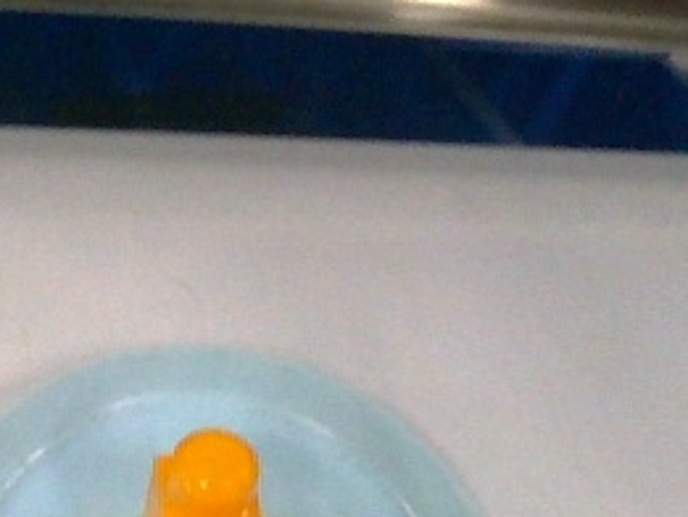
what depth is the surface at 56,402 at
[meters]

0.357 meters

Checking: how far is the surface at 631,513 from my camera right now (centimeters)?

40.6 centimeters

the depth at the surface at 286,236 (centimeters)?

48.0 centimeters

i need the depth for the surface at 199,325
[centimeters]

42.5 centimeters

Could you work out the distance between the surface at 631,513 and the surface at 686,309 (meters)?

0.132 meters

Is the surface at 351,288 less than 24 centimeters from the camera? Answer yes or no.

no

